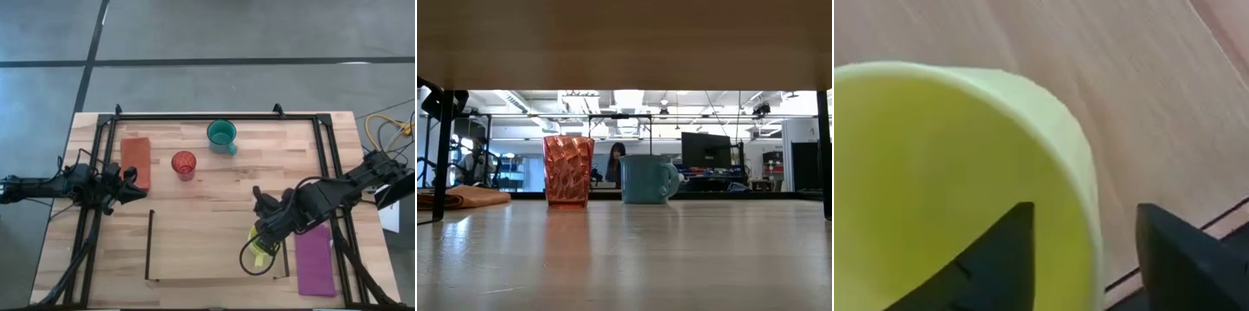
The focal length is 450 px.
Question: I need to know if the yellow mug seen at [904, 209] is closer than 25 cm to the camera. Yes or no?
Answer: Yes.

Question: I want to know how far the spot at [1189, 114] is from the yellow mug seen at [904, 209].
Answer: 11.0 cm.

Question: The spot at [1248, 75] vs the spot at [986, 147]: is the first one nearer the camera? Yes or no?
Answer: No.

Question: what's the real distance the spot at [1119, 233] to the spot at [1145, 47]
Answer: 7.5 cm.

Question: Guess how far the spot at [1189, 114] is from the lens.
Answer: 17.3 cm.

